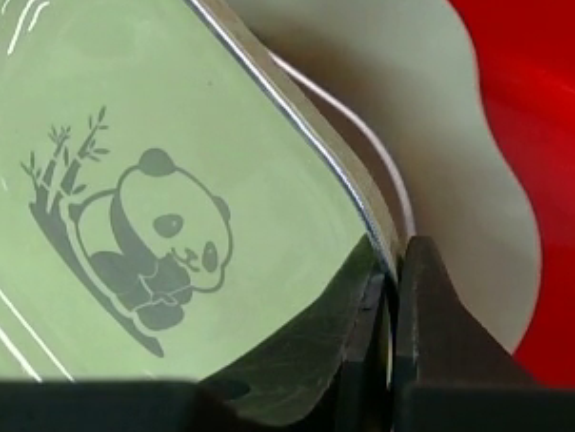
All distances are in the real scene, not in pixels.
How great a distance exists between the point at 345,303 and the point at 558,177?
0.574 ft

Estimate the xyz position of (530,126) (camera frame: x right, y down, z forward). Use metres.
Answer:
(0.086, -0.032, 0.256)

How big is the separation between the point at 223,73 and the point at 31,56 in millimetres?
50

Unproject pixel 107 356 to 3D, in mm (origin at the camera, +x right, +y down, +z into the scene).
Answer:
(-44, 35, 200)

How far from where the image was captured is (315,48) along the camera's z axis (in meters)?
0.220

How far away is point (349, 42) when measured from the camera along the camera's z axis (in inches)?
8.43

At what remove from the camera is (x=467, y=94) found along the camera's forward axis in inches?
7.75

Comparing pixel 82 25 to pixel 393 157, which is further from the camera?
pixel 393 157

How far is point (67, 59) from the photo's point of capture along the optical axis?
0.183m

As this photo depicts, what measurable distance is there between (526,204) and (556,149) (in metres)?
0.070

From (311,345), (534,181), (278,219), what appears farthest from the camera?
(534,181)

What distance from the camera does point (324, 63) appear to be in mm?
220

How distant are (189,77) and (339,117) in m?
0.057

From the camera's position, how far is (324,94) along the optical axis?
205mm

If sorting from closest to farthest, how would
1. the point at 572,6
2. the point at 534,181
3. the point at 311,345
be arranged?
the point at 311,345 < the point at 572,6 < the point at 534,181

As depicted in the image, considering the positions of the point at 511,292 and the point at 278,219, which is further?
the point at 511,292

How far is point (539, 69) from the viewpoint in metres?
0.249

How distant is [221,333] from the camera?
0.607 feet

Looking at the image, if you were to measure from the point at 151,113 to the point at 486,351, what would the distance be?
0.113m

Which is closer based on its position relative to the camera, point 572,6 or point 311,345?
point 311,345

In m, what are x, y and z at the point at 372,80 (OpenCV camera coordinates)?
(0.024, -0.039, 0.214)

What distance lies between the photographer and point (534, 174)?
0.255 m

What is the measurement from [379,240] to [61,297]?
10.3 centimetres
